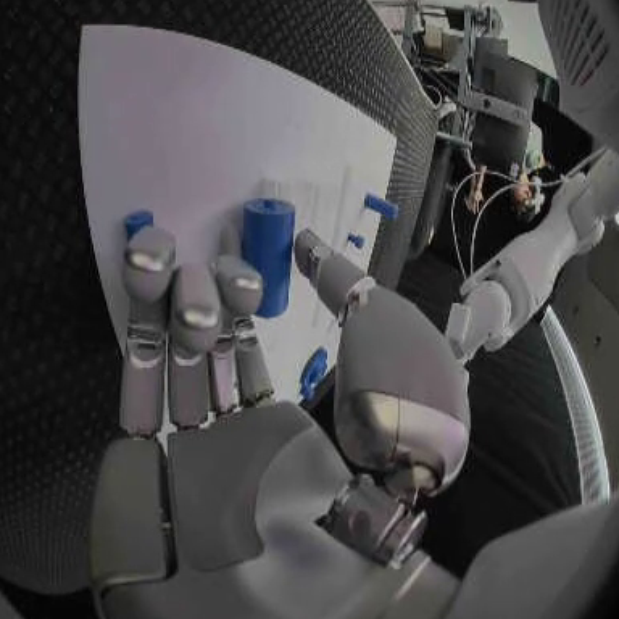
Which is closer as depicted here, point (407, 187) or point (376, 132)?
point (376, 132)

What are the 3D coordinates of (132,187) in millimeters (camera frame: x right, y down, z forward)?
(-85, -46, 74)

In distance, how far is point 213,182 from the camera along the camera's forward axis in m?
0.110

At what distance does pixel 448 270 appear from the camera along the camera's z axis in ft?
6.848

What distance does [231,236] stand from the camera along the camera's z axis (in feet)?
0.450

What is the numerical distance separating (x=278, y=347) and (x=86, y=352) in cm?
19.3

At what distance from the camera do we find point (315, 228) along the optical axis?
8.25 inches

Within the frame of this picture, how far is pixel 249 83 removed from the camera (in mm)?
96

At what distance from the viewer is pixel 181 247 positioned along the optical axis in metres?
0.110

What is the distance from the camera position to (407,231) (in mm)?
593

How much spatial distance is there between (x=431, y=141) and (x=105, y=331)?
76.5cm

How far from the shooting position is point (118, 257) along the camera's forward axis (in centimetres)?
8.1

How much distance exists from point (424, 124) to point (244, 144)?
523 mm

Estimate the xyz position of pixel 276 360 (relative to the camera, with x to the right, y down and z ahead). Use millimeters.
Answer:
(-39, 50, 261)

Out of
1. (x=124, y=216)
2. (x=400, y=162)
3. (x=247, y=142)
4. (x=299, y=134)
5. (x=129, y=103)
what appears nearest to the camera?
(x=129, y=103)

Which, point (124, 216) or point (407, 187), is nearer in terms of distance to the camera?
point (124, 216)

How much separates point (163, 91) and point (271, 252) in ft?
0.320

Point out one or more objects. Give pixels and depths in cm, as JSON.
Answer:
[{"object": "blue cylinder", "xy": [268, 255], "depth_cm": 13.4}]
